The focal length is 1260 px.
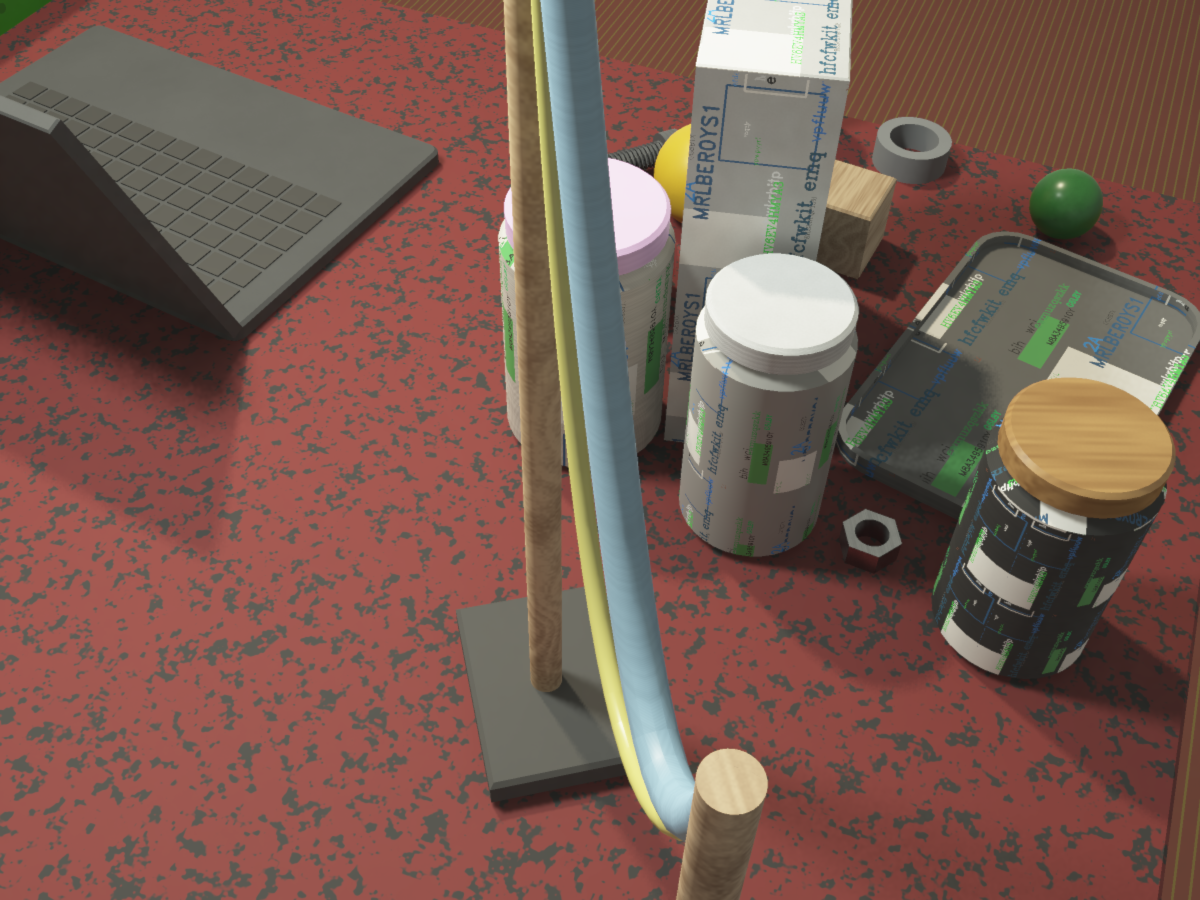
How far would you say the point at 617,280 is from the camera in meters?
0.290

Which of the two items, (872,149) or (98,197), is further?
(872,149)

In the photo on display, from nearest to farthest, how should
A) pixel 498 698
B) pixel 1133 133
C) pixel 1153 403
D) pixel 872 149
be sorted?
pixel 498 698 < pixel 1153 403 < pixel 872 149 < pixel 1133 133

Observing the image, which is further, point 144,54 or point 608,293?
point 144,54

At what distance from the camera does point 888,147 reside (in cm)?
81.8

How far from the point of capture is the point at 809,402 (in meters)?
0.533

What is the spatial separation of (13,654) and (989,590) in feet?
1.424

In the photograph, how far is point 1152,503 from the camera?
496 millimetres

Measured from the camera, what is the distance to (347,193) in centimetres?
78.5

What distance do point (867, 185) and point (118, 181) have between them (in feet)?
1.514

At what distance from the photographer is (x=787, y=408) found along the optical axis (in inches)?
20.99

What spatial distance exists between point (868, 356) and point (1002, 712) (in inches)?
9.04

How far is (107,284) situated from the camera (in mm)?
736

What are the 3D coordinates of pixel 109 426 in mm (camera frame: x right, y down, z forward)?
(-259, -12, 666)

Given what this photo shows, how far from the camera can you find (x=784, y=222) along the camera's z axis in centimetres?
55.2

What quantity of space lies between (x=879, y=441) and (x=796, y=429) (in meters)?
0.137

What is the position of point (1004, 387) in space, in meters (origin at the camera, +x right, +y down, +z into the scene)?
(0.223, -0.034, 0.695)
